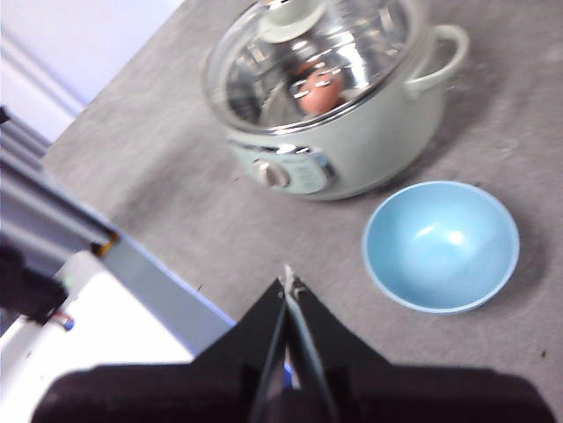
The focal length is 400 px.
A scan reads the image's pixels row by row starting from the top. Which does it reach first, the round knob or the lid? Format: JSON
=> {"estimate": "the lid"}
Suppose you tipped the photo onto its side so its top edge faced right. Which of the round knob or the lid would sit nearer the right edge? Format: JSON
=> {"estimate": "the lid"}
